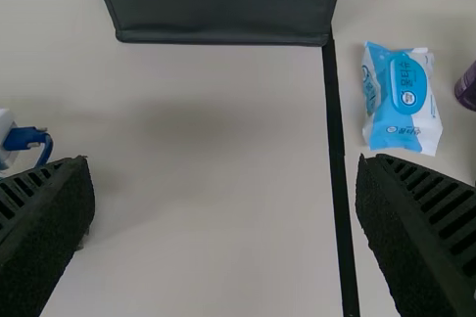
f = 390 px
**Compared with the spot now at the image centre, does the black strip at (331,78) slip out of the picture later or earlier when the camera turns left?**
Earlier.

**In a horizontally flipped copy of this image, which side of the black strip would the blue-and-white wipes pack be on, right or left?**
Left.

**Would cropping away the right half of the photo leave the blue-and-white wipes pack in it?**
No.

